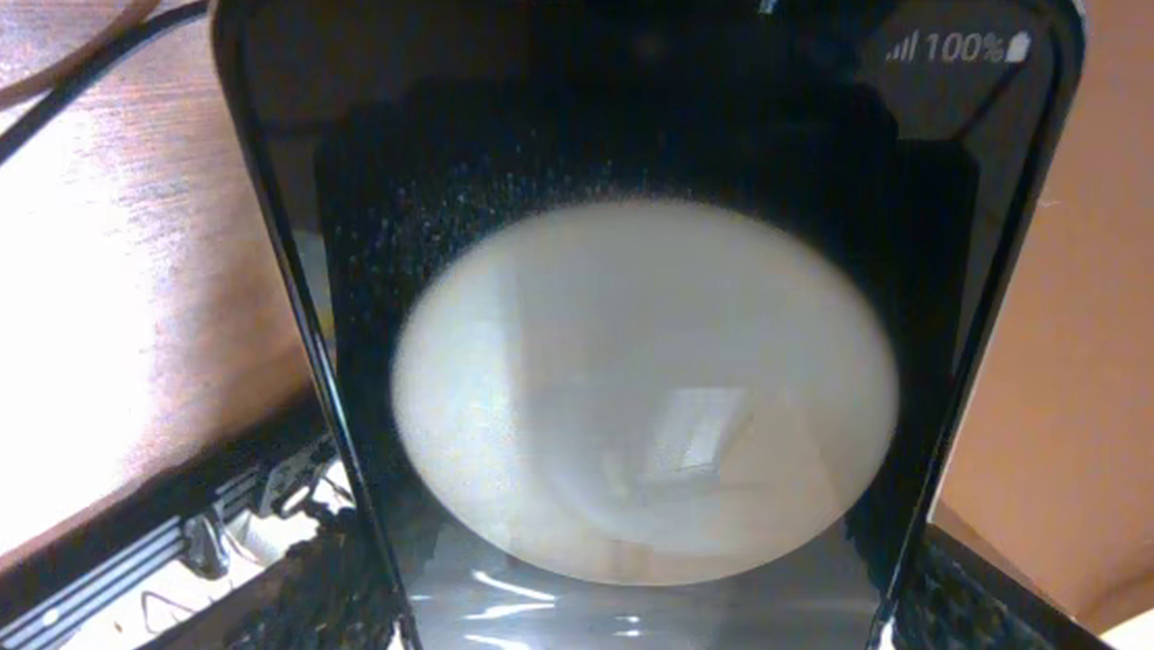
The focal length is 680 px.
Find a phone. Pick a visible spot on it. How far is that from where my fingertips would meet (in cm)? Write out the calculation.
Where the fingertips would meet: pixel (647, 555), depth ≈ 9.5 cm
Phone: pixel (650, 171), depth ≈ 6.2 cm
Ahead = object depth − fingertip depth = 6.2 − 9.5 = -3.3 cm
Right of the fingertips ≈ 0.1 cm
Down from the fingertips ≈ -4.7 cm
Total distance = √(ahead² + right² + down²) = √((-3.3)² + 0.1² + (-4.7)²) = 5.7 cm
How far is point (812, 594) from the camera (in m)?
0.090
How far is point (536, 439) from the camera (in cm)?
7.6
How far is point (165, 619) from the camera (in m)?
0.410
